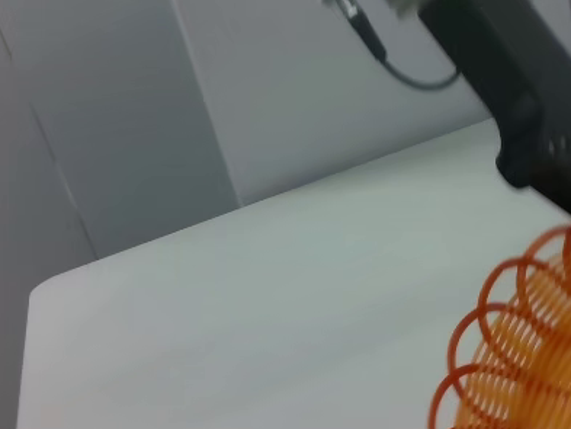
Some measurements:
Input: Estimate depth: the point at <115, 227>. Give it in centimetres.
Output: 120 cm.
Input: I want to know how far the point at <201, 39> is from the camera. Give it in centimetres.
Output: 84 cm.
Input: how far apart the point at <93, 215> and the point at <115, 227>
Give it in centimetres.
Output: 3 cm.
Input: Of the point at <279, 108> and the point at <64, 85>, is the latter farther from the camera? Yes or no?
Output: Yes.
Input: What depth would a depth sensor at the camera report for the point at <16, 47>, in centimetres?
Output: 110 cm.
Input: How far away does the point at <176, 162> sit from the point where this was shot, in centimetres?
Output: 119 cm.
